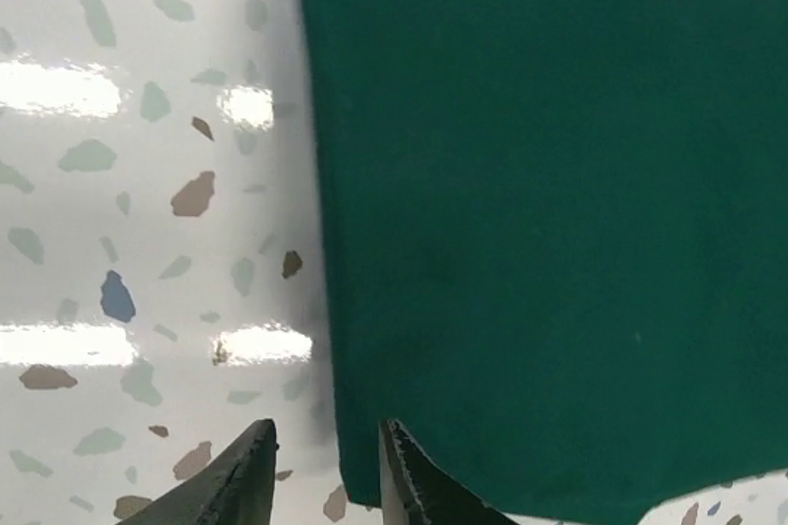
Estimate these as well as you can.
Q: Before grasping the green cloth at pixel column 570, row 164, does the gripper need to go left?
[a] Yes
[b] No
A: [b]
Q: Determine if the end effector, advanced 9.2 cm along its pointing direction, would still be short of the green cloth.
[a] Yes
[b] No
A: [a]
